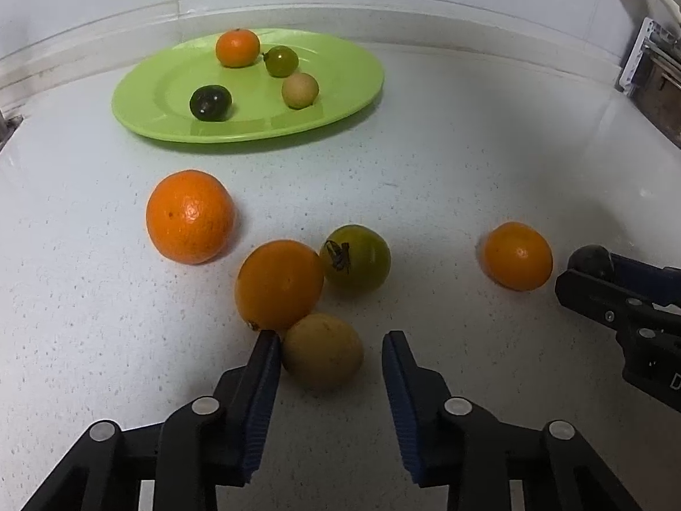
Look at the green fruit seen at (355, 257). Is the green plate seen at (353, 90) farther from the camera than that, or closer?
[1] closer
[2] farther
2
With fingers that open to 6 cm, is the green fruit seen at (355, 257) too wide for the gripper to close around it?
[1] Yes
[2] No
2
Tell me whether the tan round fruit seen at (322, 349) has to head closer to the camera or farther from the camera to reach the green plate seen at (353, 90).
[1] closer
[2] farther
2
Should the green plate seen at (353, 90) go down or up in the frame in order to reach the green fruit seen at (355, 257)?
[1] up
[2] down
2
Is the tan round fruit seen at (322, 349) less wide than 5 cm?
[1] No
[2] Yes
2
